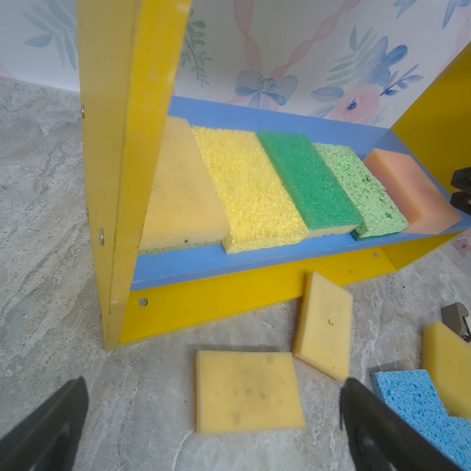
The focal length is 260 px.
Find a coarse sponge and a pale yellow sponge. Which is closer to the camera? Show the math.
Coarse sponge: at (327, 210), depth ≈ 23.8 cm
Pale yellow sponge: at (264, 218), depth ≈ 21.0 cm
Comparison: 21.0 < 23.8
Closer: pale yellow sponge
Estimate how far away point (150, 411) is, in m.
0.252
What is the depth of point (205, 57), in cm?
49.5
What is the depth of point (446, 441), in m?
0.313
